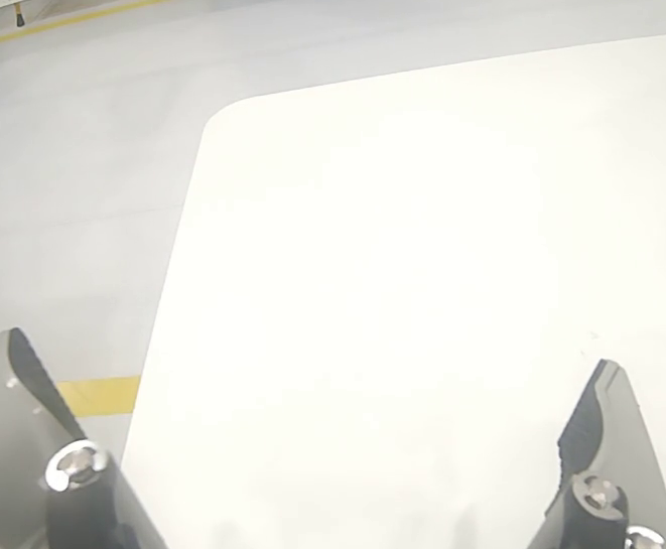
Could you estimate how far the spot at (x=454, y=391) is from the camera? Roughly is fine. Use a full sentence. The depth at the spot at (x=454, y=391) is 284 millimeters.
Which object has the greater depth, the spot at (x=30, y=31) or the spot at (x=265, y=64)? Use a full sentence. Of the spot at (x=30, y=31) and the spot at (x=265, y=64), the one sitting further away is the spot at (x=30, y=31).
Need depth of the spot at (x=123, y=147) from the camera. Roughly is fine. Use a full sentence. The spot at (x=123, y=147) lies at roughly 2018 millimeters from the camera.
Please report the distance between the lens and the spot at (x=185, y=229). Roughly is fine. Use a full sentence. The spot at (x=185, y=229) appears at a camera distance of 434 millimeters.
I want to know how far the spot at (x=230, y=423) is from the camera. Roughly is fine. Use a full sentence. Along the camera's viewing axis, the spot at (x=230, y=423) is 298 millimeters out.
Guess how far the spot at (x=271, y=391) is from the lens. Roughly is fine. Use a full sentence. The estimated depth of the spot at (x=271, y=391) from the camera is 307 millimeters.
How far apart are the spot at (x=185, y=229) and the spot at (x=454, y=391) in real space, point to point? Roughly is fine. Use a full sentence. The actual distance between the spot at (x=185, y=229) and the spot at (x=454, y=391) is close to 275 millimeters.
